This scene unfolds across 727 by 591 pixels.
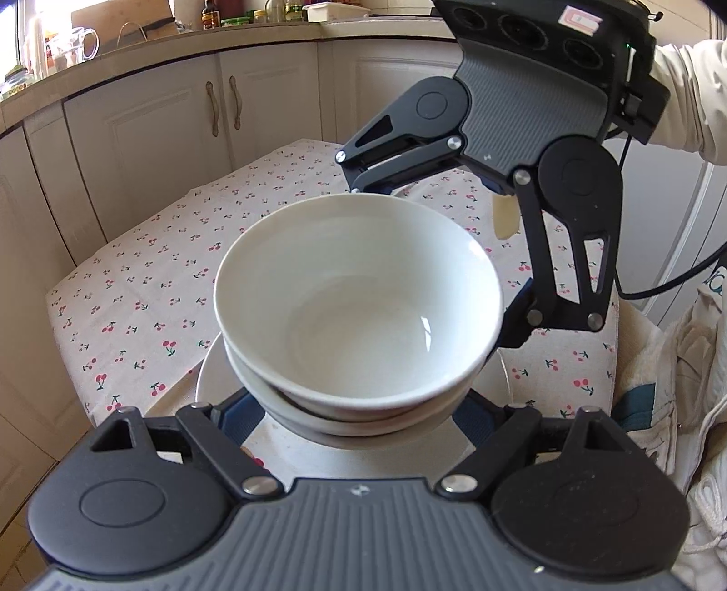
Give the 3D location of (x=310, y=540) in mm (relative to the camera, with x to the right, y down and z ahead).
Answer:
(-8, 37, 44)

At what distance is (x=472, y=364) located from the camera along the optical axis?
96mm

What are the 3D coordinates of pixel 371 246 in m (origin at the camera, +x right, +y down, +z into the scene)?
(0.006, -0.029, 0.164)

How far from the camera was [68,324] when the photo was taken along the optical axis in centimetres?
27.4

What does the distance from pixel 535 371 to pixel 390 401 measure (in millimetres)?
193

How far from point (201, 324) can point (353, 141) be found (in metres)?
0.20

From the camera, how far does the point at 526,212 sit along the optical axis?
5.23 inches

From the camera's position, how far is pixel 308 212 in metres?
0.15

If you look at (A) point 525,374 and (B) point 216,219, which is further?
(B) point 216,219

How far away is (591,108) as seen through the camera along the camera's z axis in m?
0.11

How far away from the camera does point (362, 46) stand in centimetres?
76.3

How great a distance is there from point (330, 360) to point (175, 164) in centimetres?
72.8

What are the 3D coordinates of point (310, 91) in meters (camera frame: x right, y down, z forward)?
(-0.155, -0.667, 0.898)

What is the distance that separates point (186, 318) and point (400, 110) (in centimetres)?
24.7

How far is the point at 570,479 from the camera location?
0.05m

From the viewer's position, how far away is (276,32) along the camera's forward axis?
0.63 m

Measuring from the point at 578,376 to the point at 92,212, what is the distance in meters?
0.81

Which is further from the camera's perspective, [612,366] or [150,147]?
[150,147]

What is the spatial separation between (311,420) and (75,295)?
398 millimetres

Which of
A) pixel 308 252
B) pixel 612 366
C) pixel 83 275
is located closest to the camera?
pixel 308 252

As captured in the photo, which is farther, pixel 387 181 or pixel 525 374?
pixel 525 374

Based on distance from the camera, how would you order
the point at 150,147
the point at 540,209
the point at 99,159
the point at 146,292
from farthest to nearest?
the point at 150,147
the point at 99,159
the point at 146,292
the point at 540,209

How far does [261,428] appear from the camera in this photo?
186 mm
